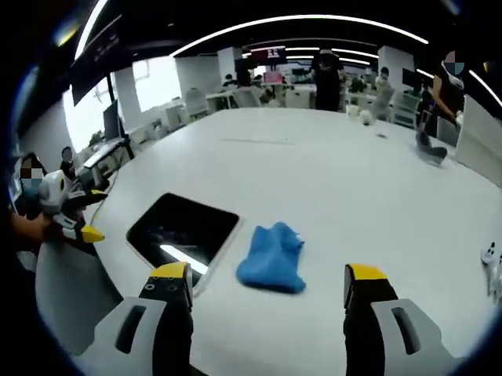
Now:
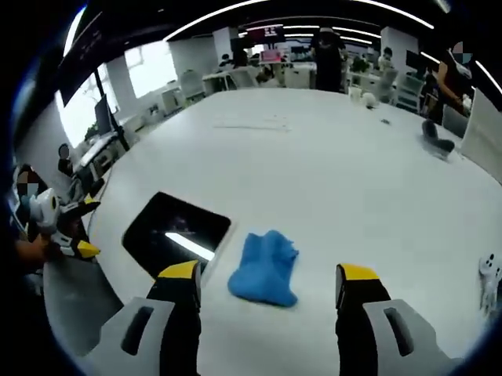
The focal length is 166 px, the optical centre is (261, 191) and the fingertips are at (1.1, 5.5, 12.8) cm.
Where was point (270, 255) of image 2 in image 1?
[278, 244]
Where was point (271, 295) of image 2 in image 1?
[279, 280]
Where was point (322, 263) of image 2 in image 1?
[327, 253]
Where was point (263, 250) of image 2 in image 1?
[271, 240]
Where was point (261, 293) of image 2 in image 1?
[269, 278]
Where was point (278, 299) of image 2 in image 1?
[286, 284]
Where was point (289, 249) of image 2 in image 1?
[295, 239]
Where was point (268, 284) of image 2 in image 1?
[276, 271]
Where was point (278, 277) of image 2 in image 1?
[285, 264]
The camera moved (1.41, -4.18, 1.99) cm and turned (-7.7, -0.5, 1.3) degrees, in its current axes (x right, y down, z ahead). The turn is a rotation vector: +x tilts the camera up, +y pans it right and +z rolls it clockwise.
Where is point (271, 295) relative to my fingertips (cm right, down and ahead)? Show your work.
Same point in image 1: (279, 280)
Lens distortion: too large to triangulate
Estimated depth ≈ 16.1 cm
Right of the camera ≈ 1.1 cm
Down from the camera ≈ 11.9 cm
Offset = (right, down, depth) - fingertips = (1.1, 11.9, 16.1) - (1.1, 5.5, 12.8) = (0.0, 6.4, 3.3) cm
If I closed now, would that point be between the fingertips? no
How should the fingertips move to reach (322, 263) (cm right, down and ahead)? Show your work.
Same point in image 1: (327, 253)
Lens distortion: large, but it has little effect on this depth
Corrected for the turn = (327, 253) rotated by (7.7, 0.5, -1.3) degrees = (327, 227)
Disparity in y = 227 - 263 = -36 px
Pixels from centre = 227 - 191 = 36 px
Depth = (focal length * move down - pixels from centre * move ahead) / disparity = (166 * (-4.18) - 36 * 1.99) / (-36) = (-693.88 - 71.64) / (-36) = -765.52 / (-36) = 21.3 cm
Right of the camera ≈ 8.9 cm
Down from the camera ≈ 10.5 cm
Offset = (right, down, depth) - fingertips = (8.9, 10.5, 21.3) - (1.1, 5.5, 12.8) = (7.8, 5.0, 8.5) cm
If I closed now, would that point be between the fingertips? no
